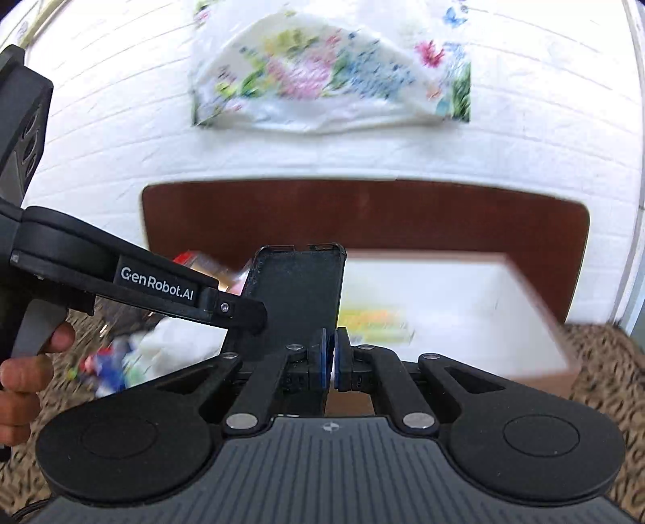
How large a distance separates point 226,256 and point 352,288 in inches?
9.34

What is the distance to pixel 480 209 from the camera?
1.388ft

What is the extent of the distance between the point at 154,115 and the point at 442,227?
22.71 inches

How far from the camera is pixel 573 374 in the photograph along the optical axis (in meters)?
0.197

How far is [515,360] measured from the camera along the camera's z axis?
0.360 metres

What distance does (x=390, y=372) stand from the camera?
0.081 metres

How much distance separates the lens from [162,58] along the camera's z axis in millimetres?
424

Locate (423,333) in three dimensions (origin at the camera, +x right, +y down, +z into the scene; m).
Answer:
(0.146, 0.111, 0.455)

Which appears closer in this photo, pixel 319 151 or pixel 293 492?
pixel 293 492

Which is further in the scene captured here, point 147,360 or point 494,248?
point 494,248

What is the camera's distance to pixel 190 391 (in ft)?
0.233

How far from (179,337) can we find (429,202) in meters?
0.395

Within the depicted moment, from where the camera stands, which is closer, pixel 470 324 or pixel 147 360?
pixel 147 360

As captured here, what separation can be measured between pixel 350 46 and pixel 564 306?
0.573 m

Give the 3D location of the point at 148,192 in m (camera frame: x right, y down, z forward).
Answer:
(-0.371, -0.142, 0.519)

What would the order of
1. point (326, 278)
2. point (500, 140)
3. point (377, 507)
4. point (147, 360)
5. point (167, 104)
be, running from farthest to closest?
point (167, 104)
point (500, 140)
point (147, 360)
point (326, 278)
point (377, 507)

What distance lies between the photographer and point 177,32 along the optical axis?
1.315ft

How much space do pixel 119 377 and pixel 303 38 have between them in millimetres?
534

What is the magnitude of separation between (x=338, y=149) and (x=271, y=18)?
23.8cm

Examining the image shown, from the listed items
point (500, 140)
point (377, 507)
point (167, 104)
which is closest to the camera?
point (377, 507)

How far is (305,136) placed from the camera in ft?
1.507

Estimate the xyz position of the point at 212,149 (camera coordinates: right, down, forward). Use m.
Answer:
(-0.214, -0.204, 0.485)

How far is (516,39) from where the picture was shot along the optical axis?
1.099 ft
